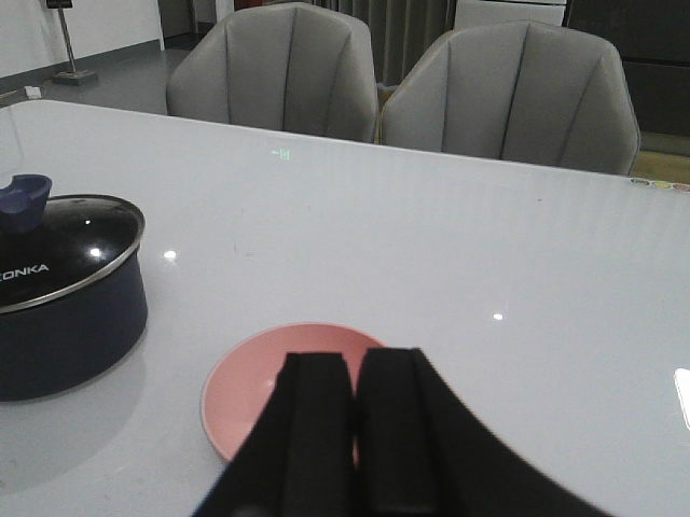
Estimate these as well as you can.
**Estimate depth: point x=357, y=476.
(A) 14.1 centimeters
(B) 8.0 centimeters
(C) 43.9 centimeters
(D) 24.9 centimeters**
(B) 8.0 centimeters

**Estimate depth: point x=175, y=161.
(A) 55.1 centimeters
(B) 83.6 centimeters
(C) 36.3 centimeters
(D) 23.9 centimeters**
(B) 83.6 centimeters

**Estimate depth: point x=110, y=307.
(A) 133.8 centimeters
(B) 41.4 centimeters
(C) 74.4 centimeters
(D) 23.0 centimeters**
(B) 41.4 centimeters

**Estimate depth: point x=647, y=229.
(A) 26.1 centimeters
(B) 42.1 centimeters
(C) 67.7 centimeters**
(C) 67.7 centimeters

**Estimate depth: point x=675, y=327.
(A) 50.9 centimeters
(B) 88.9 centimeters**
(A) 50.9 centimeters

